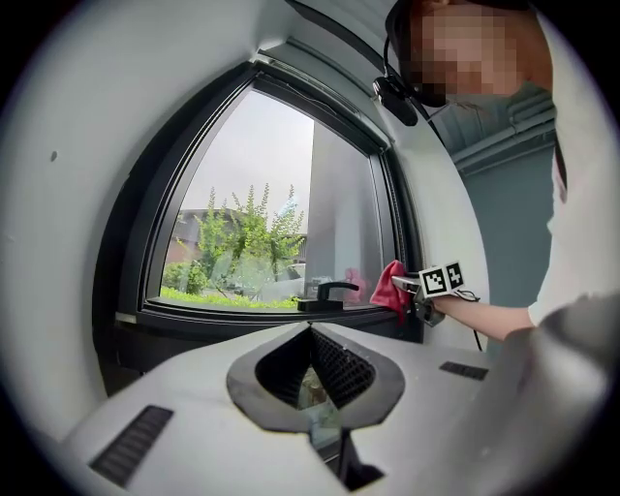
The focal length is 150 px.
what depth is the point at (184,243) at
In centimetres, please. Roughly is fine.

That's 23 cm.

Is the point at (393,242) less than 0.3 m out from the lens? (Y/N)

N

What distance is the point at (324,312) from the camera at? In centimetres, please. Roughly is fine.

I'd estimate 29 cm.

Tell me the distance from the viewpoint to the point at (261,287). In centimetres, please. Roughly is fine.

31 cm or so.

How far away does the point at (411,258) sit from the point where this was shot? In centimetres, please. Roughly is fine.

47 cm or so.

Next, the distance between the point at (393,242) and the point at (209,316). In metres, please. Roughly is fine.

Best guess: 0.58 m.

